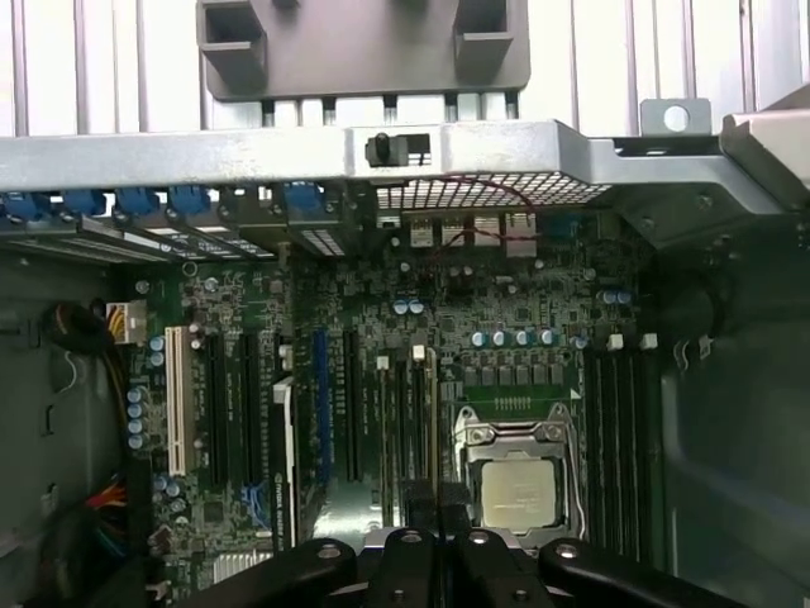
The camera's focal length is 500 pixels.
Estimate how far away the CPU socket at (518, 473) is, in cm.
30.1
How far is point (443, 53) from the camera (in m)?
0.32
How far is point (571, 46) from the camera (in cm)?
32.7
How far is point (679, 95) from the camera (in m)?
0.33
